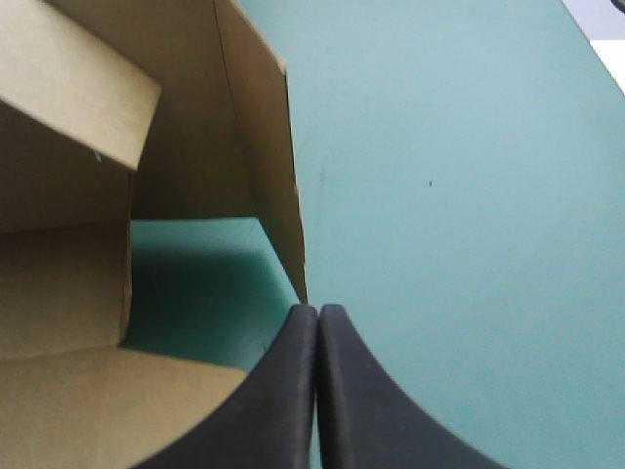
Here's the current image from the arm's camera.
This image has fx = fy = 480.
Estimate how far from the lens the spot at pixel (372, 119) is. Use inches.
The spot at pixel (372, 119) appears at a camera distance of 19.4 inches.
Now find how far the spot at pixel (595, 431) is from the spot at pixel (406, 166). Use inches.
Going straight from the spot at pixel (406, 166) to the spot at pixel (595, 431) covers 9.7 inches.
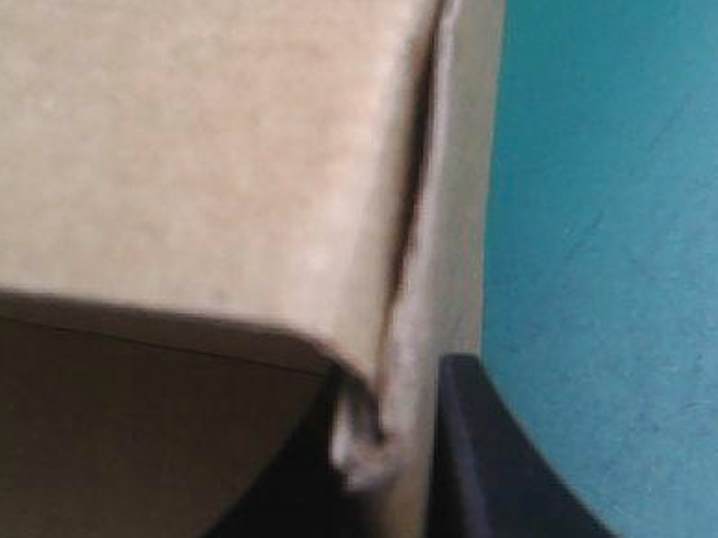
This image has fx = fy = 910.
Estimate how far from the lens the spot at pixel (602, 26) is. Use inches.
The spot at pixel (602, 26) appears at a camera distance of 12.0 inches.
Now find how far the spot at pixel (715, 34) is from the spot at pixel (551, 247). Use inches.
Going straight from the spot at pixel (551, 247) to the spot at pixel (715, 34) covers 3.8 inches.
